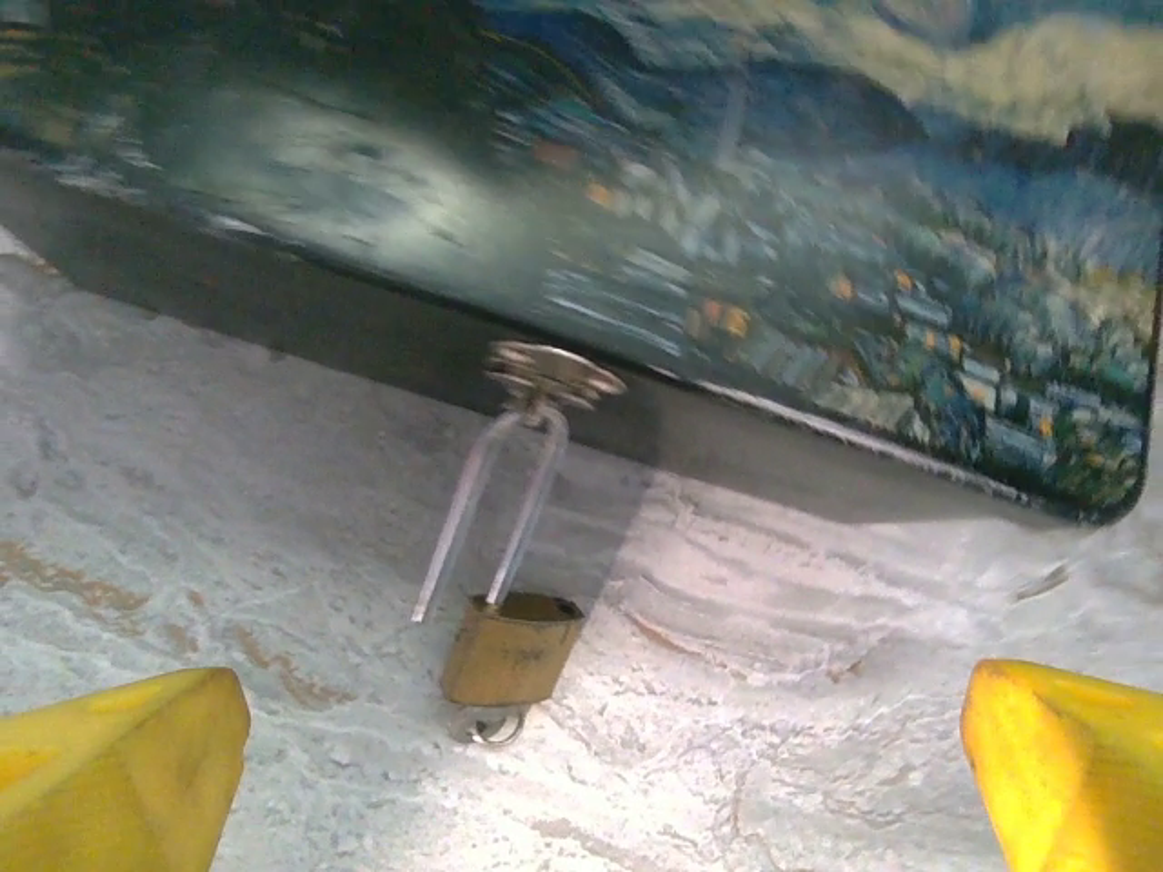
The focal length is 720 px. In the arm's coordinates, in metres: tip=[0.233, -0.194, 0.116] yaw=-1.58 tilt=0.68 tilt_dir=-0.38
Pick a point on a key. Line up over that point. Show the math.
Key: pixel (487, 729)
Going straight down, the gripper lands at: (506, 644)
Gap right in the image ≈ 0.000 m
Gap up in the image ≈ -0.024 m
Image right, in the arm's axes = (cos(yaw), sin(yaw)) = (cos(-1.58), sin(-1.58)) = (-0.009, -1.000)
Image up, in the arm's axes = (-sin(yaw), cos(yaw)) = (1.000, -0.009)
Move = gap right × image right + gap up × image up = 0.000 × (-0.009, -1.000) + (-0.024) × (1.000, -0.009) = (-0.024, 0.000) m
Goal = tip + move = (0.233, -0.194) + (-0.024, 0.000) = (0.209, -0.194) m
Distance to move = √((-0.024)² + 0.000²) = 0.024 m
Lined up to begin with (within 0.02 m)? 0.024 ≥ 0.02, so no
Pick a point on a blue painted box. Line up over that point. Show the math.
Blue painted box: pixel (764, 238)
Going straight down, the gripper lands at: (506, 644)
Gap right in the image ≈ 0.035 m
Gap up in the image ≈ 0.075 m
Image right, in the arm's axes = (cos(yaw), sin(yaw)) = (cos(-1.58), sin(-1.58)) = (-0.009, -1.000)
Image up, in the arm's axes = (-sin(yaw), cos(yaw)) = (1.000, -0.009)
Move = gap right × image right + gap up × image up = 0.035 × (-0.009, -1.000) + 0.075 × (1.000, -0.009) = (0.075, -0.036) m
Goal = tip + move = (0.233, -0.194) + (0.075, -0.036) = (0.308, -0.230) m
Distance to move = √(0.075² + (-0.036)²) = 0.083 m
Lined up to begin with (within 0.02 m)? 0.083 ≥ 0.02, so no
